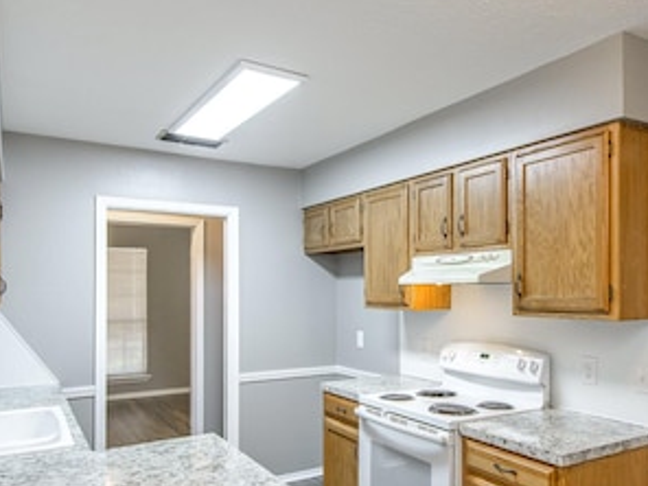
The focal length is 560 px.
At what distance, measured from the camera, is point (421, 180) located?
10.7 ft

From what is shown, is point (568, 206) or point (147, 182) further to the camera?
point (147, 182)

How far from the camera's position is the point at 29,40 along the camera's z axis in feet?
8.01

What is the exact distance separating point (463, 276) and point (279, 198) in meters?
2.17

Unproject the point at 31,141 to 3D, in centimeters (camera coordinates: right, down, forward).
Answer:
(-180, -60, 383)

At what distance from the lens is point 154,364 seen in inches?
341

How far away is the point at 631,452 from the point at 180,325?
7.36 metres

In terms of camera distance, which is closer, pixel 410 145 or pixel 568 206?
pixel 568 206

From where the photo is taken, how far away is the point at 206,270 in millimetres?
5033

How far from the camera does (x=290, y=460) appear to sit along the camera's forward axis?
4.36 metres

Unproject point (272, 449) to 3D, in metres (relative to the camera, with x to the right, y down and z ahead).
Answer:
(-0.38, 1.63, 4.30)

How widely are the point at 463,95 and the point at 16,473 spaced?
8.16 feet

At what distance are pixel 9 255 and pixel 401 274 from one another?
2.39 m

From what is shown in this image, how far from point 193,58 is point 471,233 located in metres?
1.52

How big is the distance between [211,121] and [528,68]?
70.0 inches

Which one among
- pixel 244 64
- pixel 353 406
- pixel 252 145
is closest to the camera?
pixel 244 64

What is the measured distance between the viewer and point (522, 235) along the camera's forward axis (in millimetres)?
2530

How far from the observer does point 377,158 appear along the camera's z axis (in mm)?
3719

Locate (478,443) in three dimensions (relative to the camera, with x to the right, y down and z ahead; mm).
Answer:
(663, 856, 2259)

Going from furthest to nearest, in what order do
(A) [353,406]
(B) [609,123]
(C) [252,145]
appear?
(C) [252,145], (A) [353,406], (B) [609,123]

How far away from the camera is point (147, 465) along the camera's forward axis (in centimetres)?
171

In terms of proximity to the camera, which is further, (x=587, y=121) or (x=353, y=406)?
(x=353, y=406)

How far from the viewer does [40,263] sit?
147 inches
